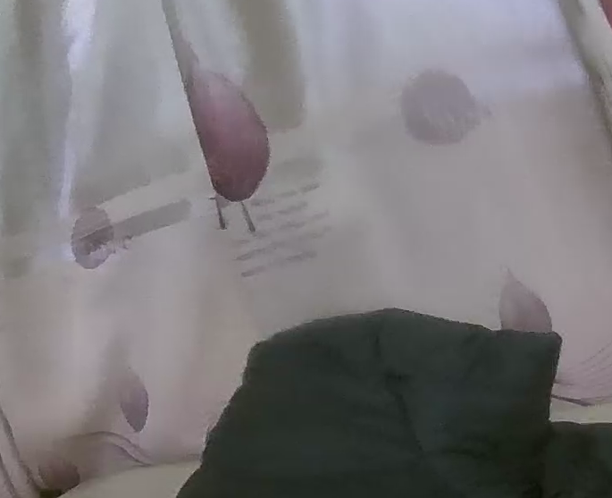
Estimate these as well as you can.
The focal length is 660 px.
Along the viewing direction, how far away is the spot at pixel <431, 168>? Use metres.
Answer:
0.664 m
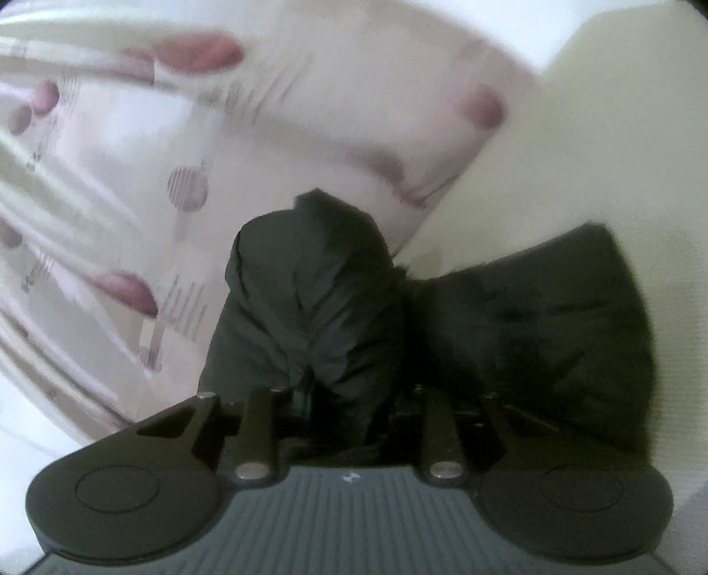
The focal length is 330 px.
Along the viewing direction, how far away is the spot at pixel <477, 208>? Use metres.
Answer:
0.314 m
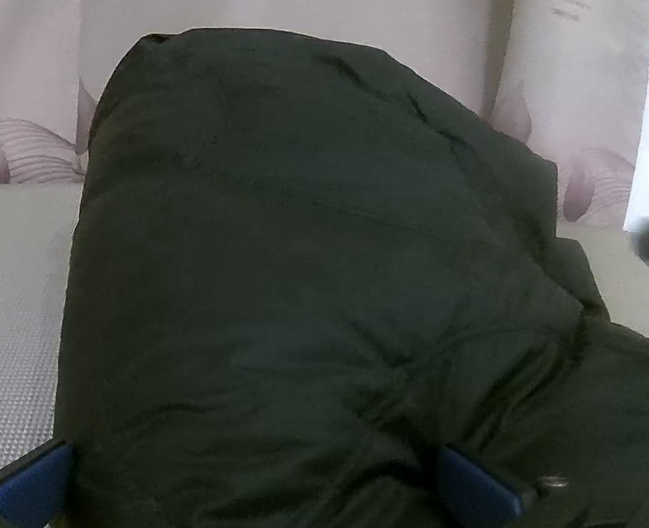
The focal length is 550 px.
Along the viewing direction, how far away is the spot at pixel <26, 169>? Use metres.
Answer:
0.507 m
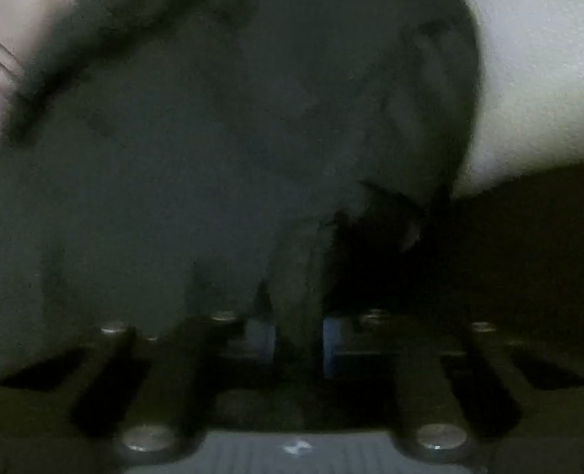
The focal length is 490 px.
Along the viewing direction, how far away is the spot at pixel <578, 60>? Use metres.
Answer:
0.162 m
